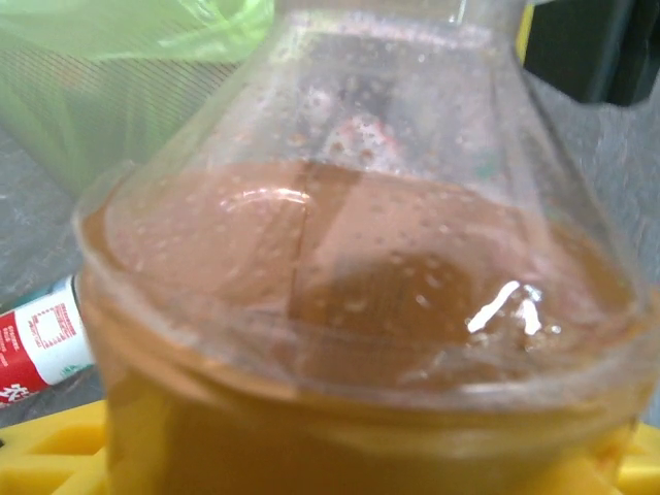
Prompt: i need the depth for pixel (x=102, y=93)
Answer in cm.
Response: approx. 21.7 centimetres

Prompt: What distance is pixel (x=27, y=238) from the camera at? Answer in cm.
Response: approx. 35.2 centimetres

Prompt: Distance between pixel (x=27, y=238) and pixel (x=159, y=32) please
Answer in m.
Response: approx. 0.266 metres

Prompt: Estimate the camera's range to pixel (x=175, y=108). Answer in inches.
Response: approx. 9.3 inches

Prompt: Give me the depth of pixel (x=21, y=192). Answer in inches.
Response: approx. 14.9 inches

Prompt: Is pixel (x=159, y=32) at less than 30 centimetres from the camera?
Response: yes

